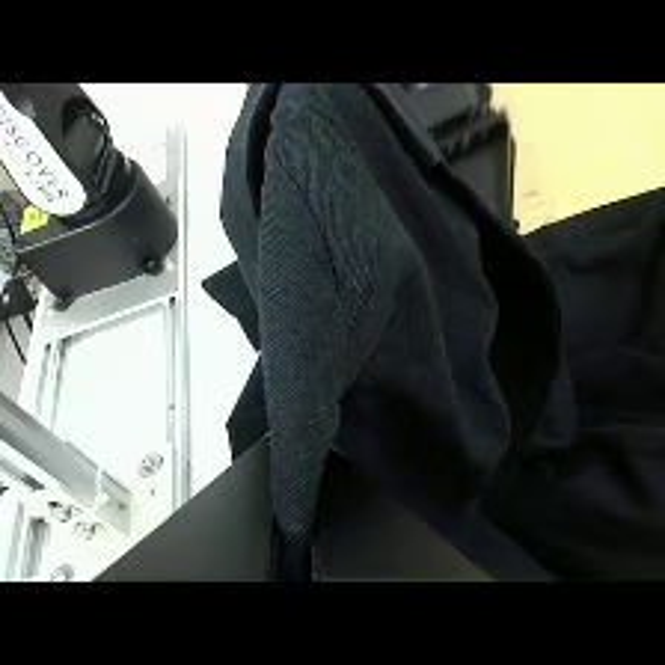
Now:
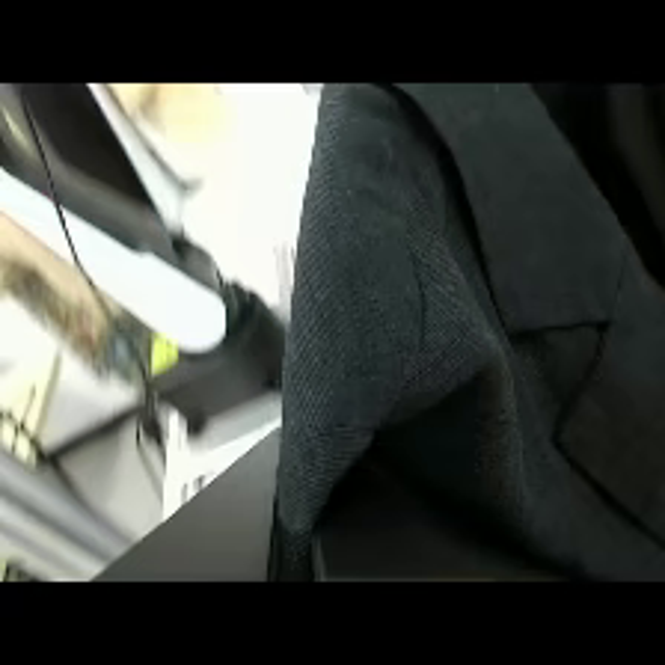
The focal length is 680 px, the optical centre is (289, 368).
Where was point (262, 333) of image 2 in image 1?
[141, 211]
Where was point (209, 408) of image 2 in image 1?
[78, 287]
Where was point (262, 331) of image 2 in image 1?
[141, 208]
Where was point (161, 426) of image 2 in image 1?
[31, 297]
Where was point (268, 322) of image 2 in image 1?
[149, 200]
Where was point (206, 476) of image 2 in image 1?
[71, 352]
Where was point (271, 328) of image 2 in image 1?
[152, 202]
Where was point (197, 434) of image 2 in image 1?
[66, 311]
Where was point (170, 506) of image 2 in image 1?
[31, 379]
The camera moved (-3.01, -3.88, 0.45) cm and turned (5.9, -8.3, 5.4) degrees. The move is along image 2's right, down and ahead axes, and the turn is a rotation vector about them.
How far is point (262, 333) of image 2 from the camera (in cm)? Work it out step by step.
Match in image 1: (141, 211)
Lens distortion: small
With the camera's turn undone = (141, 211) rotated by (-5.9, 8.3, -5.4) degrees = (233, 295)
Shift in y = 295 - 333 = -38 px
Pixels from centre = 295 - 368 = -73 px
Depth = (focal length * move down - pixels from centre * move ahead) / shift = (680 * (-3.88) - (-73) * 0.45) / (-38) = (-2638.4 - (-32.85)) / (-38) = -2605.55 / (-38) = 68.6 cm
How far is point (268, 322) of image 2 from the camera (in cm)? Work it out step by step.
Match in image 1: (149, 200)
Lens distortion: small
With the camera's turn undone = (149, 200) rotated by (-5.9, 8.3, -5.4) degrees = (240, 284)
Shift in y = 284 - 322 = -38 px
Pixels from centre = 284 - 368 = -84 px
Depth = (focal length * move down - pixels from centre * move ahead) / shift = (680 * (-3.88) - (-84) * 0.45) / (-38) = (-2638.4 - (-37.8)) / (-38) = -2600.6 / (-38) = 68.4 cm
